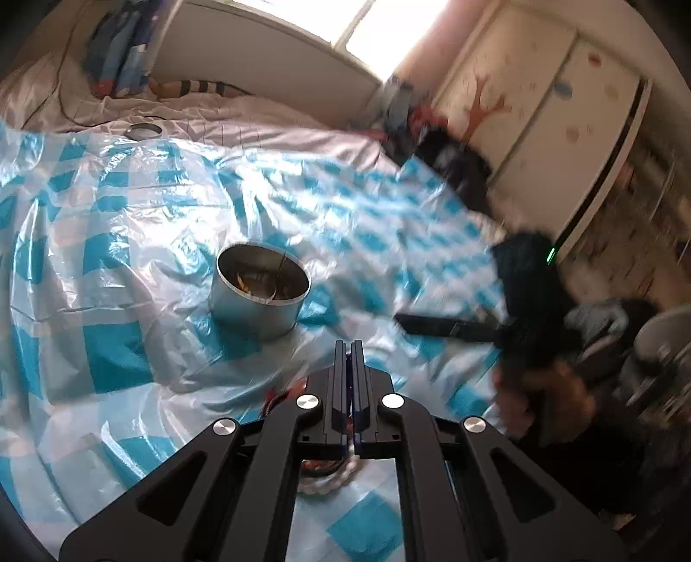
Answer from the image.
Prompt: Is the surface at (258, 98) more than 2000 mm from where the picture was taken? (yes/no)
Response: no

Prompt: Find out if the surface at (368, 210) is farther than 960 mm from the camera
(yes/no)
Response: no

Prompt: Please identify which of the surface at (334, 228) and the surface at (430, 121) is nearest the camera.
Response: the surface at (334, 228)

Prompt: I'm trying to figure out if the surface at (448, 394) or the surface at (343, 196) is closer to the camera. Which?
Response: the surface at (448, 394)

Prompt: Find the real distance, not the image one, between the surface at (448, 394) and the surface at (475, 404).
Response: 46 mm

